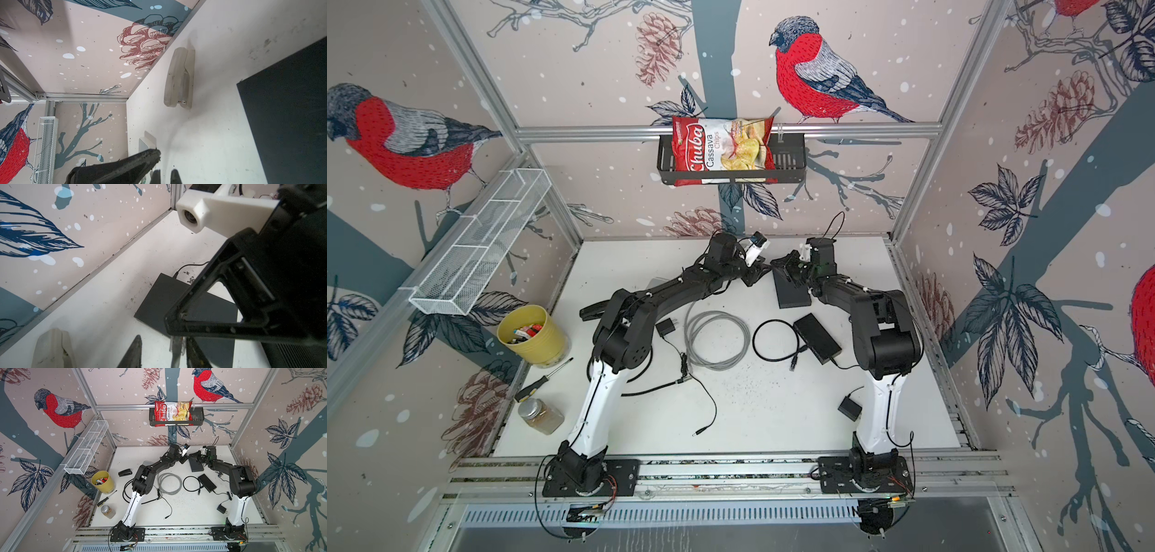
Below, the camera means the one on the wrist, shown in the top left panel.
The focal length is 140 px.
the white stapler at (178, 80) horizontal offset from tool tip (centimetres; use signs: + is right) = 2.6
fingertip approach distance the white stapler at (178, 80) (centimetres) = 16.4
